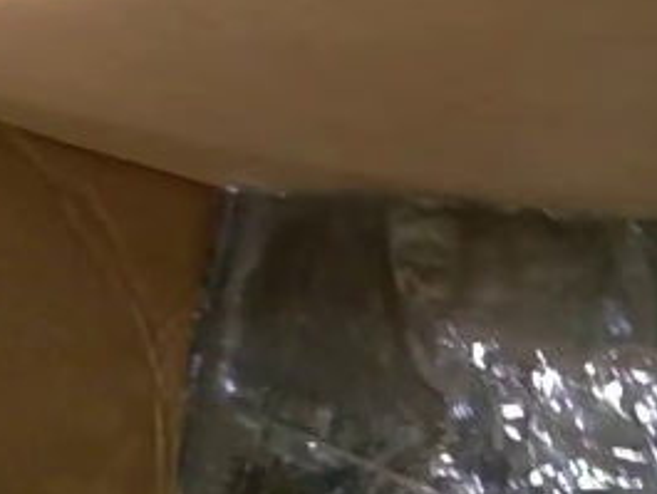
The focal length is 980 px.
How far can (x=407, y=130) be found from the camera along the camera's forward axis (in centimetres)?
17.7

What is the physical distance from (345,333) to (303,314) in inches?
0.64

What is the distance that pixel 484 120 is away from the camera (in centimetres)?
15.7

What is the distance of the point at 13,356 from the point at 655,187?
0.550 feet

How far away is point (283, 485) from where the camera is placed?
28.7 centimetres

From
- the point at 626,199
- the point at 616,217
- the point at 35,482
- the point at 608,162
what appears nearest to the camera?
the point at 608,162

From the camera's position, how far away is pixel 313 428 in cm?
28.4

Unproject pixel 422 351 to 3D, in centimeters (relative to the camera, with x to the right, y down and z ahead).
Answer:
(2.5, 2.8, 26.8)

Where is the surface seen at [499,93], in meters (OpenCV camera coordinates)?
(0.024, -0.022, 0.140)

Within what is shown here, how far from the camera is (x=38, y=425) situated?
10.53 inches

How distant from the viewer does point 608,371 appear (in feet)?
0.78

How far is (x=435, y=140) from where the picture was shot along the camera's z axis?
179mm

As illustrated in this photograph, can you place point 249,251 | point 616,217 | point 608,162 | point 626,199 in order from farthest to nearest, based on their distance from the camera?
1. point 249,251
2. point 616,217
3. point 626,199
4. point 608,162

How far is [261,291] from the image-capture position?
11.83 inches

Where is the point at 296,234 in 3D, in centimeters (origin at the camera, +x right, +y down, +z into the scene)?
(-1.0, -0.4, 29.5)

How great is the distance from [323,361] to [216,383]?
0.04 m

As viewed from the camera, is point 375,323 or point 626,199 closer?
point 626,199

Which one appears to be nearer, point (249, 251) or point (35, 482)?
point (35, 482)

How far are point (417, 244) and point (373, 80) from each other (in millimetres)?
129

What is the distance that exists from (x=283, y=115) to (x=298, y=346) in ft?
0.39

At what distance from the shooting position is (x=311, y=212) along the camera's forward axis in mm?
293

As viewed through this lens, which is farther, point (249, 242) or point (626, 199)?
point (249, 242)

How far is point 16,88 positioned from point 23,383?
0.310 ft
